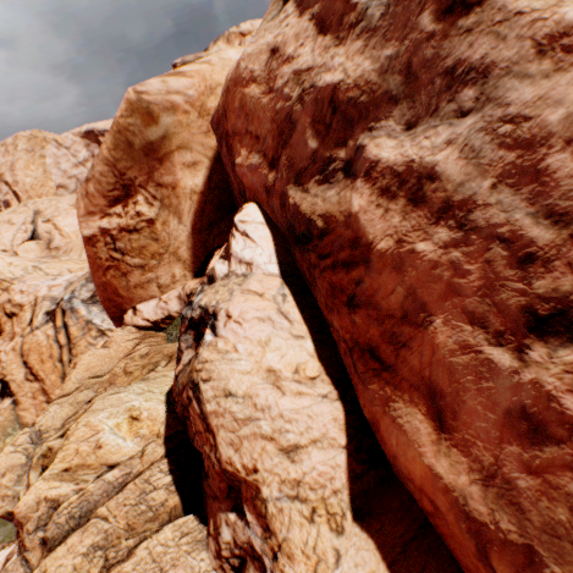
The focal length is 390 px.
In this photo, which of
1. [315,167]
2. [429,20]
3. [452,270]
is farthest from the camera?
[315,167]

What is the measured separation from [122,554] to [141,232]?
3881 mm

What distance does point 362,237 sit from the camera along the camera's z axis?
2581 millimetres

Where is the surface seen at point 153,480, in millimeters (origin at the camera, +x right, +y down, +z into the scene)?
(-1289, 1889, 3679)

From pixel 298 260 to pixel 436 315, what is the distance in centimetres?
155

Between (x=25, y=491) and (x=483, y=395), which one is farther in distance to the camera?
(x=25, y=491)

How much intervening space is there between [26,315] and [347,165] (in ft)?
83.9

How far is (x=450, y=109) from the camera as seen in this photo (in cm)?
233

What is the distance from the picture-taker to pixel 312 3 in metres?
3.54

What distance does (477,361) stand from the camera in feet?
6.36

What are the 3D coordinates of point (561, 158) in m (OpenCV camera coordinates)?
(1.21, -0.56, 1.75)

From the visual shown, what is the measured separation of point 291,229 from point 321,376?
130 centimetres

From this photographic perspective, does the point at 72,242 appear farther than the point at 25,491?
Yes

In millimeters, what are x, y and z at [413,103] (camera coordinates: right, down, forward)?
(817, -1166, 2590)

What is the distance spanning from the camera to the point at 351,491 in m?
2.70

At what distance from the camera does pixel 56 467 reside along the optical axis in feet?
12.7

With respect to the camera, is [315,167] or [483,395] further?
[315,167]

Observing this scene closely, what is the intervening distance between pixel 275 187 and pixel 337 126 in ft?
2.70

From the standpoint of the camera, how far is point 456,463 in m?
1.97

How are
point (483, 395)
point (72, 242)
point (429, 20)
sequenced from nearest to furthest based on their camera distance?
1. point (483, 395)
2. point (429, 20)
3. point (72, 242)

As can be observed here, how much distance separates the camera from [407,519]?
8.01 feet

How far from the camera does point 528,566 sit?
1593mm

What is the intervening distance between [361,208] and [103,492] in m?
3.60
